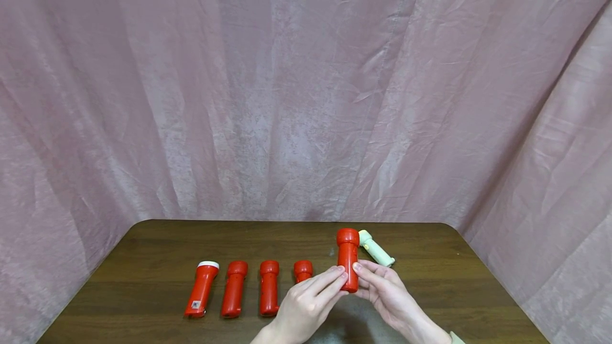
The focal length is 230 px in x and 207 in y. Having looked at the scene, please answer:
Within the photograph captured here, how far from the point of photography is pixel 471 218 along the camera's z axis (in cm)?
74.7

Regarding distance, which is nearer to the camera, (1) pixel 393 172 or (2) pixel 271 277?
(2) pixel 271 277

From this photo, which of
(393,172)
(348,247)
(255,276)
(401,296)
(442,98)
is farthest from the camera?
(393,172)

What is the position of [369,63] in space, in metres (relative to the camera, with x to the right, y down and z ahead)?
(0.116, -0.230, 0.446)

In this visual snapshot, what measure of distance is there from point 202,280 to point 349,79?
571 millimetres

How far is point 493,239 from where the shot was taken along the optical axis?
2.097 ft

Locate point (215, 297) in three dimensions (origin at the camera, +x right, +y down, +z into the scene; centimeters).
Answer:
(-20.8, 31.4, 51.4)

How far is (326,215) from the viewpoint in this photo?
0.726 meters

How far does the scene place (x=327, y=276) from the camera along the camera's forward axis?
0.369 metres

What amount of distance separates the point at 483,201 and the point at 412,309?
53.6 cm

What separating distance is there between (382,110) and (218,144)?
385 millimetres

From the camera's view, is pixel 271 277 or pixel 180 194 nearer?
pixel 271 277

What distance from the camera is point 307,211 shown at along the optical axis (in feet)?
2.326

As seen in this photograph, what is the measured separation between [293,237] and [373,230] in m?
0.257

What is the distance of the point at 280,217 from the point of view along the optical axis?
723 millimetres

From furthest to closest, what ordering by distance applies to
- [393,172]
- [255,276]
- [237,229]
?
[237,229] > [393,172] > [255,276]

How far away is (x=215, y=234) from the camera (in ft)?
2.239

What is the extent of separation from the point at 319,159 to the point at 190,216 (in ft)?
1.464

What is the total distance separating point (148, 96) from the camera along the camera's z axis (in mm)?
461

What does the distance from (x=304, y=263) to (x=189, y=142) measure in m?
0.421

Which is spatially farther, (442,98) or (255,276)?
(255,276)

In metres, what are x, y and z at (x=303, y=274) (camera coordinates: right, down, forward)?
(-0.012, 0.271, 0.543)

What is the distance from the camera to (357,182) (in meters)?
0.639
